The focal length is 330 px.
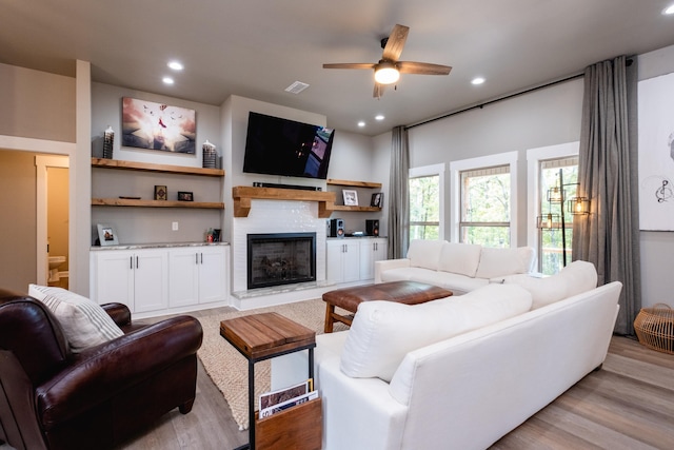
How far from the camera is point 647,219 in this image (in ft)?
10.9

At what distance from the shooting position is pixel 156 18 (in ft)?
9.05

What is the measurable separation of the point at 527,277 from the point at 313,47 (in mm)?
2766

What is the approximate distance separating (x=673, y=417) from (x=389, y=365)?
6.71 feet

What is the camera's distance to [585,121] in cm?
366

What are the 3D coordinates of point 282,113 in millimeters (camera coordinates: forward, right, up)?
(4922, -810, 1667)

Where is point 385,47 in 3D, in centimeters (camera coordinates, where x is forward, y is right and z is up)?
(274, 41, 147)

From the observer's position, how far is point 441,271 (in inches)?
181

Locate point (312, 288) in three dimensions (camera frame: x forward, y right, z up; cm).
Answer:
(491, -37, -94)

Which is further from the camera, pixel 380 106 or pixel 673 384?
pixel 380 106

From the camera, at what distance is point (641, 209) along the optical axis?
3.36 metres

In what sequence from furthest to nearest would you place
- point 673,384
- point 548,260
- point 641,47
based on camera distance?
point 548,260, point 641,47, point 673,384

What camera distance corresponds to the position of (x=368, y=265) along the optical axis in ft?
19.5

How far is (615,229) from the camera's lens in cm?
342

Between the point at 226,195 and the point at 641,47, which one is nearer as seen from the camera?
the point at 641,47

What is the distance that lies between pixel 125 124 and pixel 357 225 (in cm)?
408

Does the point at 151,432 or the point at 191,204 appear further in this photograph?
the point at 191,204

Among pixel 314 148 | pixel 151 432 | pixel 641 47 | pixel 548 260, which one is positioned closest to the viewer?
pixel 151 432

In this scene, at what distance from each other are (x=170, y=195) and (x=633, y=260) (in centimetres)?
557

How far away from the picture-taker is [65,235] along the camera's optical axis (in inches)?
221

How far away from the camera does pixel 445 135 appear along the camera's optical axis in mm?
5273

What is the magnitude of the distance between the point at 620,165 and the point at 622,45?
3.82 feet

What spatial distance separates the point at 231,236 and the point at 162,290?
106 cm
